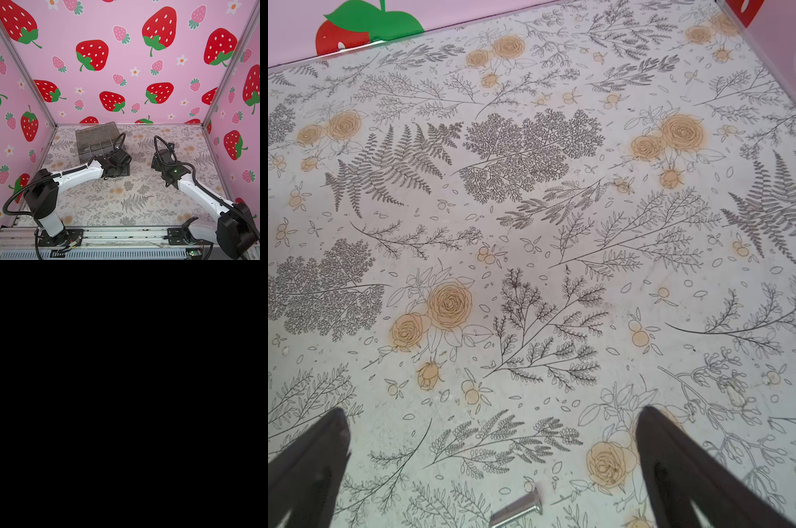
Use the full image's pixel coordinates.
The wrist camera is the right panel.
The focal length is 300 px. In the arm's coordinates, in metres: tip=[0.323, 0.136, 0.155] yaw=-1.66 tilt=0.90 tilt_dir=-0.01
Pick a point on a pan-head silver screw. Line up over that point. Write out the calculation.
Pan-head silver screw: pixel (516, 507)
Spot straight below the gripper: (511, 414)
Error right in the image ≈ 0.003 m
Error up in the image ≈ -0.054 m
Image right, in the arm's axes = (cos(yaw), sin(yaw)) = (cos(-1.66), sin(-1.66)) = (-0.089, -0.996)
Image up, in the arm's axes = (-sin(yaw), cos(yaw)) = (0.996, -0.089)
Move = error right × image right + error up × image up = 0.003 × (-0.089, -0.996) + (-0.054) × (0.996, -0.089) = (-0.054, 0.002) m
Target = tip + move = (0.323, 0.136) + (-0.054, 0.002) = (0.269, 0.138) m
Length of the move = √((-0.054)² + 0.002²) = 0.054 m
Lined up before moving (within 0.02 m)? 0.054 ≥ 0.02, so no
